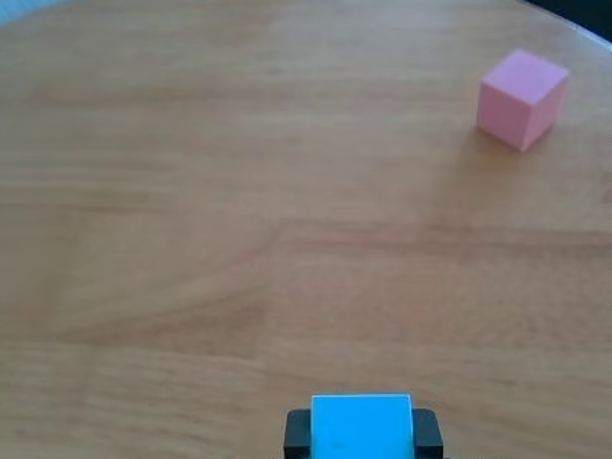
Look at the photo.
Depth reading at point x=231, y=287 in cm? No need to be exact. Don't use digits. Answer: twenty-six centimetres
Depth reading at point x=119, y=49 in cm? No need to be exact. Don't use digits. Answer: thirty-nine centimetres
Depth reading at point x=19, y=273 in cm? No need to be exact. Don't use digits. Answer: twenty-nine centimetres
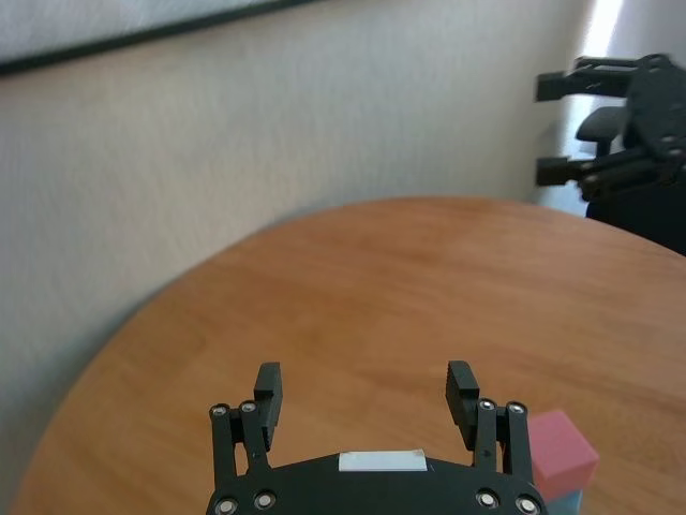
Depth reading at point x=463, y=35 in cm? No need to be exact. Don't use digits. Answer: seventy-one centimetres
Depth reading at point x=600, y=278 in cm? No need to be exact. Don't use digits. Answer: thirty-nine centimetres
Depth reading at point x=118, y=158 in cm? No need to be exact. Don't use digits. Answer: forty centimetres
